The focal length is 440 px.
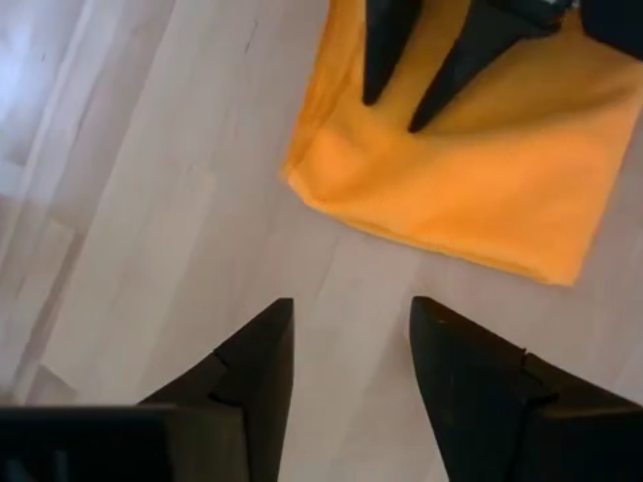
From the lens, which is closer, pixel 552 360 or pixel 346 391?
pixel 552 360

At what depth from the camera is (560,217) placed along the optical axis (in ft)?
0.704

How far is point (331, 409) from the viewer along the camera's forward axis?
24.7 centimetres

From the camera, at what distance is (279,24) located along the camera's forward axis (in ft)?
0.927

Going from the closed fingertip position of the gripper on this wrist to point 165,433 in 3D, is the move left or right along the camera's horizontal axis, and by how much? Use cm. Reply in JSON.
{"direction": "left", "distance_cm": 1.9}

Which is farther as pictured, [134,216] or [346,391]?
[134,216]

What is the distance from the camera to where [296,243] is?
0.868 feet

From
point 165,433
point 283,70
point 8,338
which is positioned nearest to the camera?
point 165,433

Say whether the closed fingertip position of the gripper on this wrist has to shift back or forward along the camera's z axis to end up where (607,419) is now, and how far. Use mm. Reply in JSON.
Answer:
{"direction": "back", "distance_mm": 67}

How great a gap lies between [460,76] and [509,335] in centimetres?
12.9

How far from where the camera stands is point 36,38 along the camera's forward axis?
0.363 m

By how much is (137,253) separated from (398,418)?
0.206 metres

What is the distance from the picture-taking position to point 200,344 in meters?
0.281

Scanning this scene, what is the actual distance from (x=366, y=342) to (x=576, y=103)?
162 mm

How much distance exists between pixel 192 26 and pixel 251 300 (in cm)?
20.0

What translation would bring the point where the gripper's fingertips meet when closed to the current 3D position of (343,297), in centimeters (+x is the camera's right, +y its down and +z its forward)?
(0.6, 1.3, 14.2)

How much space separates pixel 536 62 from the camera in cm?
22.4

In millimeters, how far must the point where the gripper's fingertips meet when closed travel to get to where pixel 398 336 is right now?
138

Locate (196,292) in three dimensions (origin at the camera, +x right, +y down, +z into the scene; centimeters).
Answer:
(-8.3, 3.4, 28.5)

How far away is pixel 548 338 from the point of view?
0.215 m

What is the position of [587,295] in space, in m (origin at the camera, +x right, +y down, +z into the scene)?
(0.128, 0.026, 0.211)

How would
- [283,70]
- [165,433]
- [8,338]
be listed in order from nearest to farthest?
1. [165,433]
2. [283,70]
3. [8,338]

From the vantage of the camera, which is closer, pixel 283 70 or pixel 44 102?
pixel 283 70

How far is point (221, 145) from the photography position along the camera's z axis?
0.289 m

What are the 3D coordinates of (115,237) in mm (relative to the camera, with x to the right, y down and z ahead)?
(-151, -2, 313)

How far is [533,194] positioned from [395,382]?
12.1cm

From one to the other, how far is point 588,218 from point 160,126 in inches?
10.73
